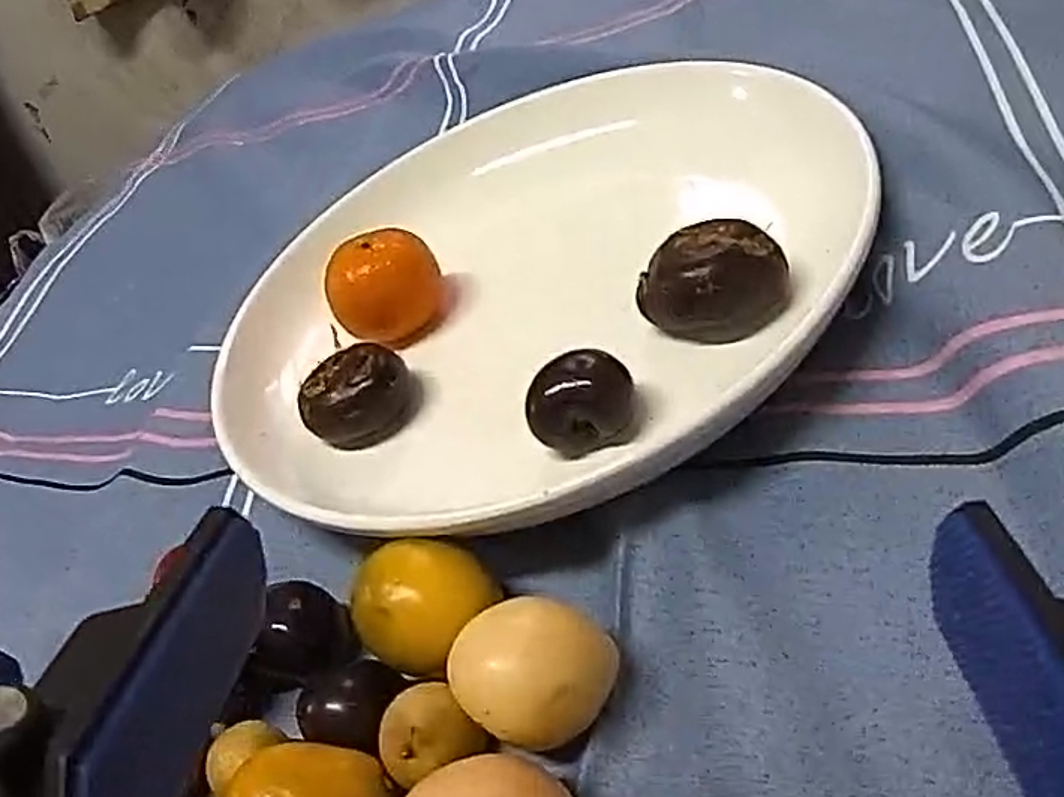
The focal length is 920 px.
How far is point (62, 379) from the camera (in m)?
0.45
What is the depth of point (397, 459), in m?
0.30
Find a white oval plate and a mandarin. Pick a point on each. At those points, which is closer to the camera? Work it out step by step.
White oval plate: pixel (618, 189), depth ≈ 38.3 cm
Mandarin: pixel (385, 282), depth ≈ 34.1 cm
Compare the depths: 34.1 < 38.3
Answer: mandarin
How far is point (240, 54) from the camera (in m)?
1.37
